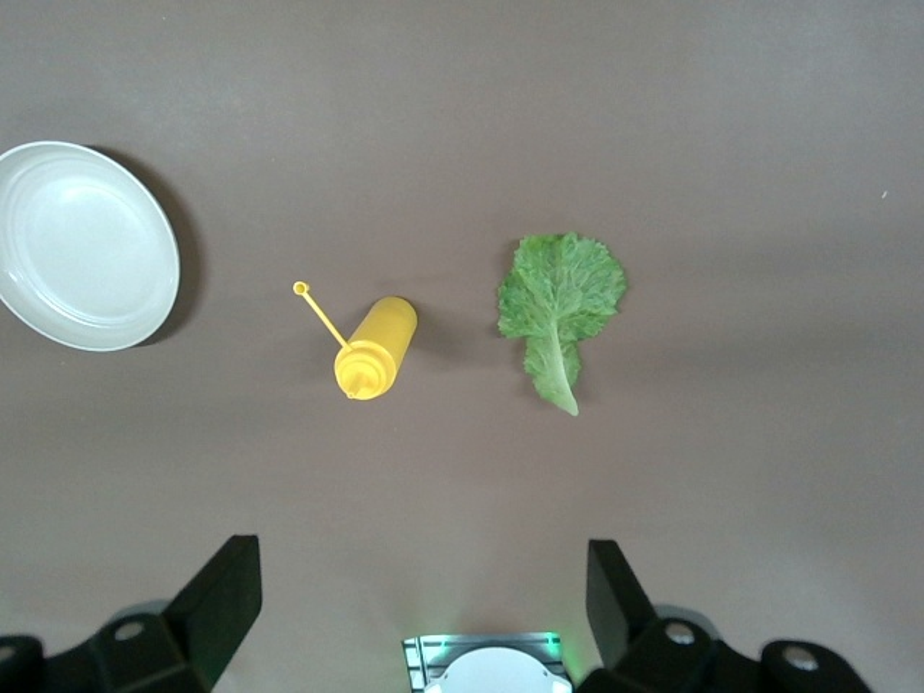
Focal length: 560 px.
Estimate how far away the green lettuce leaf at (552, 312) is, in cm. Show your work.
True span ≈ 13.9 cm
Opposite edges: (528, 374), (582, 238)
Apparent span = √((582 - 528)² + (374 - 238)²) = 146 px
Depth = focal length · true span / apparent span = 560 · 13.9 / 146 = 53.3 cm
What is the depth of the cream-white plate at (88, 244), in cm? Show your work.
True span ≈ 19.7 cm
Opposite edges: (90, 149), (90, 350)
Apparent span = 350 - 149 = 201 px
Depth = focal length · true span / apparent span = 560 · 19.7 / 201 = 54.9 cm
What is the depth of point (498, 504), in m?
0.625
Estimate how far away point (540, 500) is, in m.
0.621
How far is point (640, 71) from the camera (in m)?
0.474
